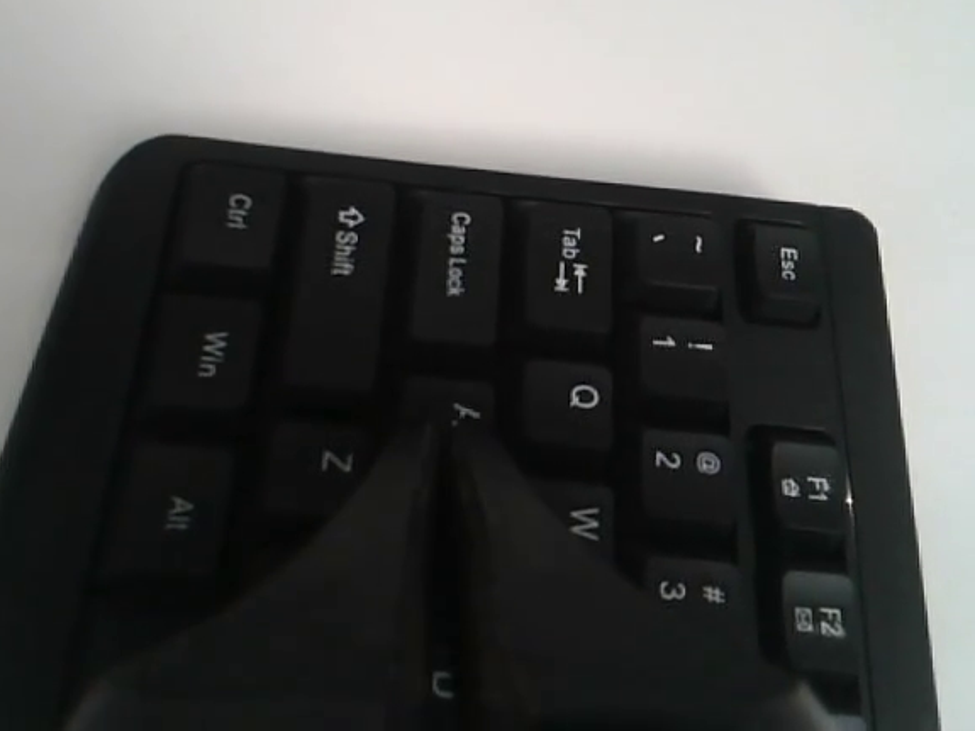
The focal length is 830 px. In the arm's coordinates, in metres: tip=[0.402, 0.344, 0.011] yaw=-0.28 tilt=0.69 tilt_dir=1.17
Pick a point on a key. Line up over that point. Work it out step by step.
Key: pixel (468, 404)
Spot straight below the gripper: (422, 533)
Gap right in the image ≈ 0.005 m
Gap up in the image ≈ 0.018 m
Image right, in the arm's axes = (cos(yaw), sin(yaw)) = (cos(-0.28), sin(-0.28)) = (0.961, -0.276)
Image up, in the arm's axes = (-sin(yaw), cos(yaw)) = (0.276, 0.961)
Move = gap right · image right + gap up · image up = 0.005 · (0.961, -0.276) + 0.018 · (0.276, 0.961) = (0.010, 0.016) m
Goal = tip + move = (0.402, 0.344) + (0.010, 0.016) = (0.412, 0.360) m
Distance to move = √(0.010² + 0.016²) = 0.019 m
Lined up before moving (within 0.02 m)? 0.019 < 0.02, so yes
